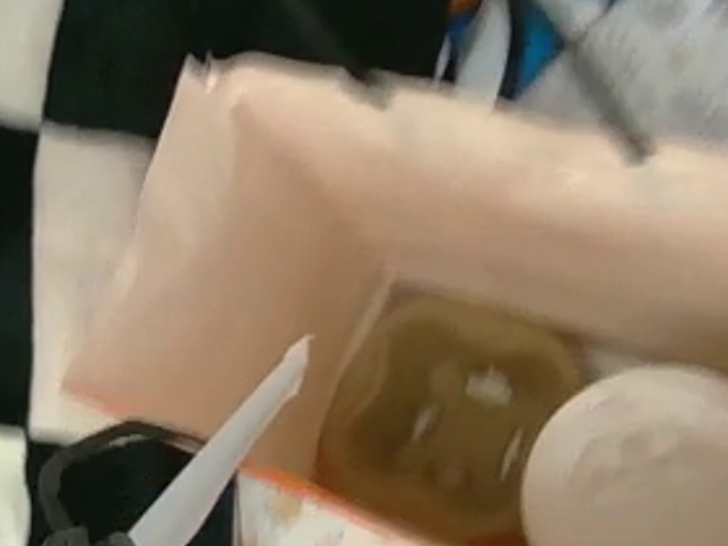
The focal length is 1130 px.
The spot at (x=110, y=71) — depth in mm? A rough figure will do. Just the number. 550
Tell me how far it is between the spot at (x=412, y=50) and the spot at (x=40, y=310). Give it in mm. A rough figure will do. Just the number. 213
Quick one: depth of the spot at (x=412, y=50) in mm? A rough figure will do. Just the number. 562
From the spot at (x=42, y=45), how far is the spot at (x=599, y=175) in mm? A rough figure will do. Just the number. 303
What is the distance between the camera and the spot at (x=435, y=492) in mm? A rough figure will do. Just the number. 561
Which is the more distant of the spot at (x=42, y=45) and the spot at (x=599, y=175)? spot at (x=42, y=45)
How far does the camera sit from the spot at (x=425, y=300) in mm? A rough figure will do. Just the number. 549
